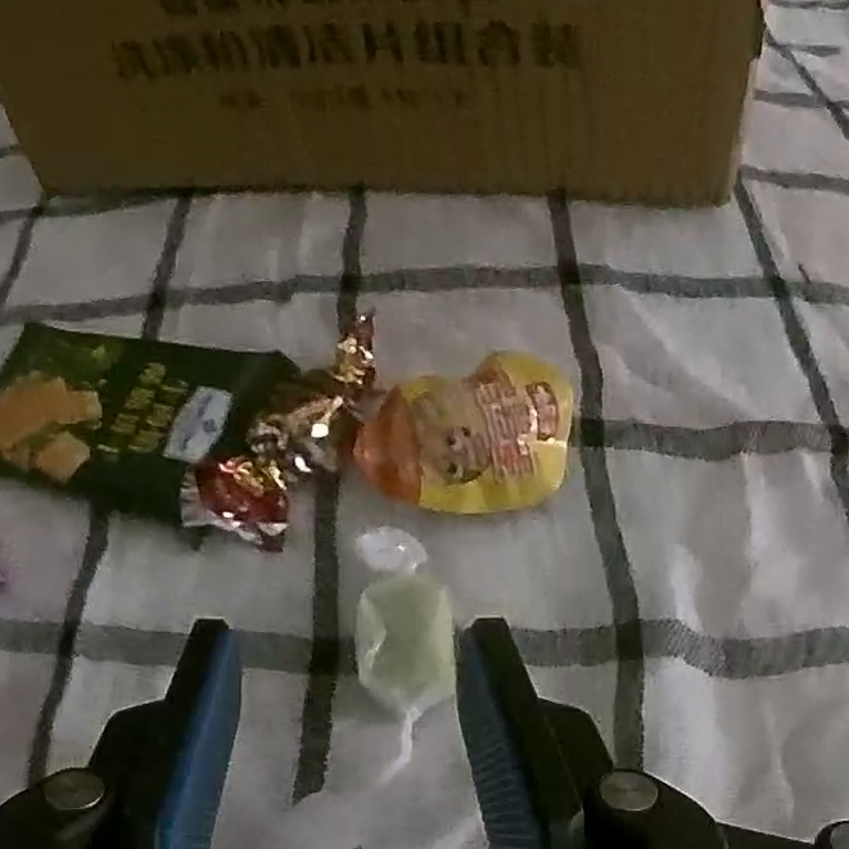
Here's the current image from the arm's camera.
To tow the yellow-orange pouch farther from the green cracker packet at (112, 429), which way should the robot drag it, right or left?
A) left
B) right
B
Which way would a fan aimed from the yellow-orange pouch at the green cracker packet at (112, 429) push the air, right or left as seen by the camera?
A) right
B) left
B
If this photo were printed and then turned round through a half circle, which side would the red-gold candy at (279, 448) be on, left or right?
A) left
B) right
B
